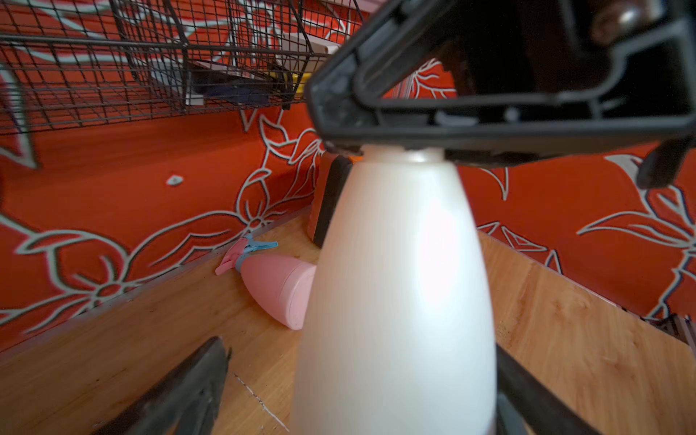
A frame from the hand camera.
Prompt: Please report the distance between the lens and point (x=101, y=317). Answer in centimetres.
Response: Somewhere near 32.2 centimetres.

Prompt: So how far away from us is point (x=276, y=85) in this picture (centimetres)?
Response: I'd say 26.9 centimetres.

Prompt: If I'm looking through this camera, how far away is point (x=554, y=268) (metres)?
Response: Roughly 0.608 metres.

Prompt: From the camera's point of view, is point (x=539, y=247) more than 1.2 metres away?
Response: no

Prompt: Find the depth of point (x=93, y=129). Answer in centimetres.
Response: Maybe 27.2 centimetres.

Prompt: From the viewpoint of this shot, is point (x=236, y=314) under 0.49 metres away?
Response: yes

